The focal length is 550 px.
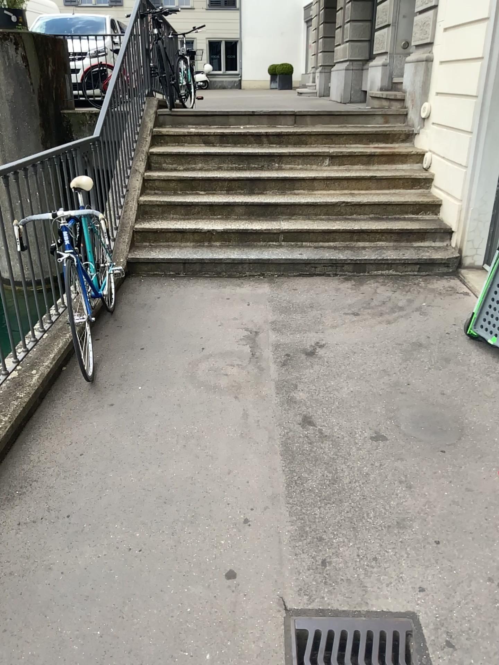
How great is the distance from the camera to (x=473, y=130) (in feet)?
14.4

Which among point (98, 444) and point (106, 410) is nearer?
point (98, 444)

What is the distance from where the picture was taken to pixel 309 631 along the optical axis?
175 cm

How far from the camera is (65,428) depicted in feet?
8.66

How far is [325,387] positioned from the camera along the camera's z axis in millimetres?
3012

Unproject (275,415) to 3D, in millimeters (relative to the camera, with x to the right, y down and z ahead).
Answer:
(136, 453, 2770)

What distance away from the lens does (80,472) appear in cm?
235

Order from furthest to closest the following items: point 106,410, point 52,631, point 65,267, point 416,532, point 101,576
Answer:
point 65,267, point 106,410, point 416,532, point 101,576, point 52,631

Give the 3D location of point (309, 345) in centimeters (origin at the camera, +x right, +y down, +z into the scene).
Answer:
(38, 13, 347)

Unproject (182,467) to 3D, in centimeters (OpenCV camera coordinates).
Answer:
(-29, 62, 240)

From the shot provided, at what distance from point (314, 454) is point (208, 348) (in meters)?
1.21

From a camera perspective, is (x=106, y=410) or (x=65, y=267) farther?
(x=65, y=267)

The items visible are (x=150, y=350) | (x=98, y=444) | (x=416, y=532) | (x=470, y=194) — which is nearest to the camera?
(x=416, y=532)

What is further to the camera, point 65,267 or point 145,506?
point 65,267

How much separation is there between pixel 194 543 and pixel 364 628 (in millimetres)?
641

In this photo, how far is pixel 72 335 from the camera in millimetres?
3273

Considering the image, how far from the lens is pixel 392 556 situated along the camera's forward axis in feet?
6.42

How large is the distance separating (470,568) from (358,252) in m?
3.35

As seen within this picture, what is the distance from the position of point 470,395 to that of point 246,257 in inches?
95.9

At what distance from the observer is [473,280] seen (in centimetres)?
437

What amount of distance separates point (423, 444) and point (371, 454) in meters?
0.26

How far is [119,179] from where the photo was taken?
4.59 m

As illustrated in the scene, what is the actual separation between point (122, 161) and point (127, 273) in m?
0.94
